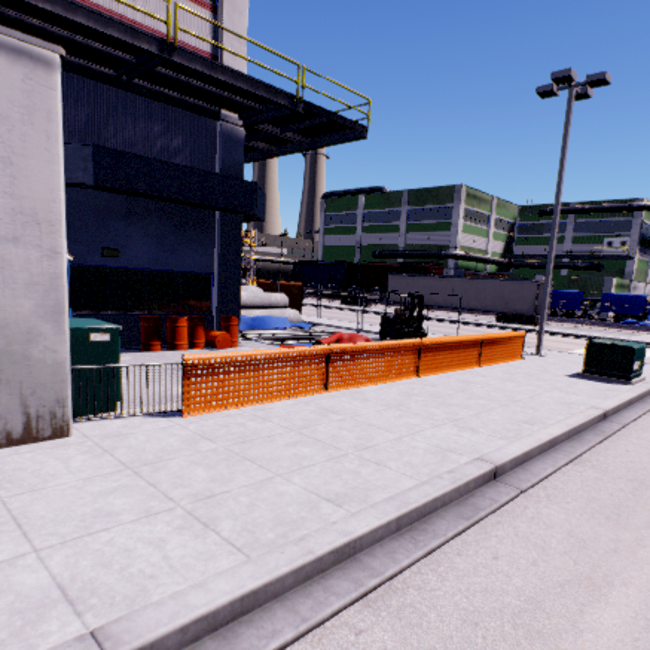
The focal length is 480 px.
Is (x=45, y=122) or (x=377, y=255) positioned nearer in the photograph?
(x=45, y=122)

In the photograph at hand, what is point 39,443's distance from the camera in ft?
21.1

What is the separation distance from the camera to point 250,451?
646 centimetres

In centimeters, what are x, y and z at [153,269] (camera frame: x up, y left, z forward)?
(169, 542, 1589)

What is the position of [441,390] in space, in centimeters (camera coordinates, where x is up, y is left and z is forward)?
(-157, -275, 1093)

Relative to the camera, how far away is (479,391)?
1098 cm

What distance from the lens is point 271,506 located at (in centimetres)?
488

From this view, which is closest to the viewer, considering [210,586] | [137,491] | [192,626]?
[192,626]

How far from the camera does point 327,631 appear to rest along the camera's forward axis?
345 cm

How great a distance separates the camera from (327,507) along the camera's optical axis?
4.88 metres

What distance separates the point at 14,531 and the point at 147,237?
493 inches

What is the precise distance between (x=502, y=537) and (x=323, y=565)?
2.11 meters

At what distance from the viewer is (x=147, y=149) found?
15406 mm

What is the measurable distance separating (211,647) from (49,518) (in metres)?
2.26

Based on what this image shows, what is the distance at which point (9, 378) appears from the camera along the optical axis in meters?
6.21

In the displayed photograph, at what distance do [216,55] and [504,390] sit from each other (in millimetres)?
14101

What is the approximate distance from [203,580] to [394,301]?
4372 cm

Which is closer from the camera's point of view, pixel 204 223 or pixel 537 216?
pixel 204 223

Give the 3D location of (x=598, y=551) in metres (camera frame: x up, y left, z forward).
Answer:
(-2.39, -2.89, 4.65)

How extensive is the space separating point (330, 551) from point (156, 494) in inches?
82.2

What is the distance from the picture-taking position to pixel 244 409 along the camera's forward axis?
335 inches

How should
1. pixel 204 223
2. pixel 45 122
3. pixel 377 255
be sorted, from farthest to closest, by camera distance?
pixel 377 255 → pixel 204 223 → pixel 45 122

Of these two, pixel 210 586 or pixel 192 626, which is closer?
pixel 192 626
